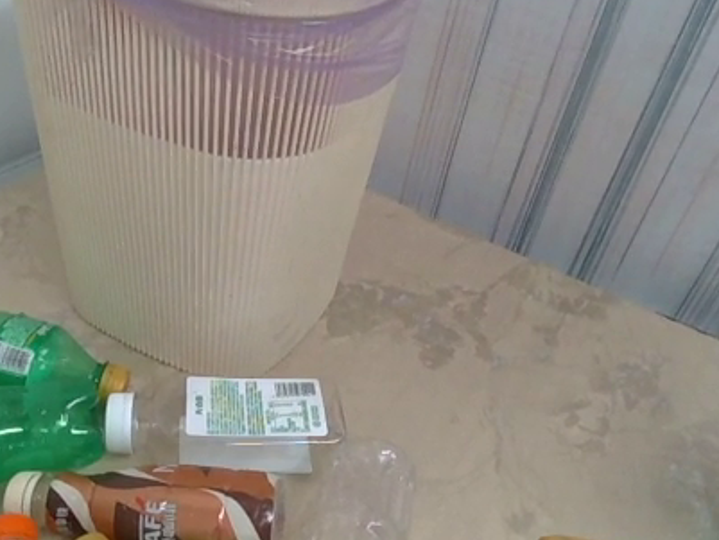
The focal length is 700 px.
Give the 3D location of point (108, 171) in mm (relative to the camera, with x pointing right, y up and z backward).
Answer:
(-160, 63, -436)

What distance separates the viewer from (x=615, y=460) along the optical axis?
54.1 centimetres

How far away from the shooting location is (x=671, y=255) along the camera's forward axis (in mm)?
751

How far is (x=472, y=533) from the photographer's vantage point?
461 mm

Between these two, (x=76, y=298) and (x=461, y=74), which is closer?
(x=76, y=298)

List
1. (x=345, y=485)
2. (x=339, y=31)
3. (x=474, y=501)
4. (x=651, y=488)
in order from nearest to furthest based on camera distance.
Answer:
(x=339, y=31)
(x=345, y=485)
(x=474, y=501)
(x=651, y=488)

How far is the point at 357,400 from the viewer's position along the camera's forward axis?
0.538 m

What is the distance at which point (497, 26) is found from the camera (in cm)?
73.2

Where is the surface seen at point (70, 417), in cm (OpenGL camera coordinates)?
(-17.8, -9.0, -41.1)

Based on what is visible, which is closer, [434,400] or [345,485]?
[345,485]

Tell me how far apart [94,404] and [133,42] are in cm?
22.1

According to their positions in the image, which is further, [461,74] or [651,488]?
[461,74]

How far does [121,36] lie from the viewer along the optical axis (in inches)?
14.76

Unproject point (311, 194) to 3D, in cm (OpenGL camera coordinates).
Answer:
(-3.2, 4.8, -45.1)

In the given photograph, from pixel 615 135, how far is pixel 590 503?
0.381m

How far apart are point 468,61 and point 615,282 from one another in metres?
0.286

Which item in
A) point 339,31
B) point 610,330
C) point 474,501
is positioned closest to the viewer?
point 339,31

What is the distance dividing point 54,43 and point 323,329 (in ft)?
1.009

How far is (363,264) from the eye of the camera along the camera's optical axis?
2.253ft

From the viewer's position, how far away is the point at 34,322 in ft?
1.538

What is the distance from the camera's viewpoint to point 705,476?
1.787ft

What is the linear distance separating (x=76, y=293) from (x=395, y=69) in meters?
0.298

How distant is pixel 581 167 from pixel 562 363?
0.771 ft
